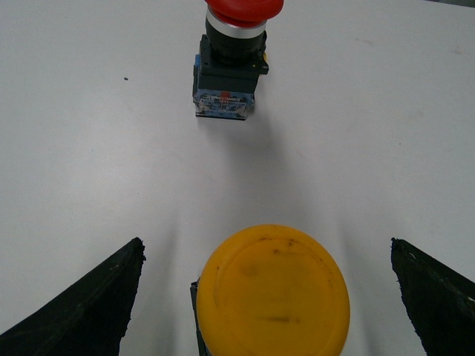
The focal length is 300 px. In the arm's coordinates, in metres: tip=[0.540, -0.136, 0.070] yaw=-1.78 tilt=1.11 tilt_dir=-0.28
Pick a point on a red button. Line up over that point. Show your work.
Red button: pixel (231, 62)
Where the gripper would land: (261, 247)
Offset right in the image ~ -0.014 m
Offset up in the image ~ 0.094 m
Image right, in the arm's axes = (cos(yaw), sin(yaw)) = (cos(-1.78), sin(-1.78)) = (-0.208, -0.978)
Image up, in the arm's axes = (-sin(yaw), cos(yaw)) = (0.978, -0.208)
Move = offset right * image right + offset up * image up = -0.014 * (-0.208, -0.978) + 0.094 * (0.978, -0.208) = (0.095, -0.006) m
New position = tip + move = (0.540, -0.136) + (0.095, -0.006) = (0.635, -0.142) m
Distance to move = sqrt(0.095**2 + (-0.006)**2) = 0.095 m
Already lined up (within 0.02 m)? 0.095 >= 0.02, so no
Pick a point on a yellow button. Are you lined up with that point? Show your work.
Yellow button: pixel (274, 291)
Where the gripper would land: (261, 247)
Offset right in the image ~ -0.004 m
Offset up in the image ~ -0.020 m
Image right, in the arm's axes = (cos(yaw), sin(yaw)) = (cos(-1.78), sin(-1.78)) = (-0.208, -0.978)
Image up, in the arm's axes = (-sin(yaw), cos(yaw)) = (0.978, -0.208)
Move = offset right * image right + offset up * image up = -0.004 * (-0.208, -0.978) + (-0.020) * (0.978, -0.208) = (-0.019, 0.008) m
New position = tip + move = (0.540, -0.136) + (-0.019, 0.008) = (0.521, -0.128) m
Distance to move = sqrt((-0.019)**2 + 0.008**2) = 0.021 m
Lined up (within 0.02 m)? 0.021 >= 0.02, so no
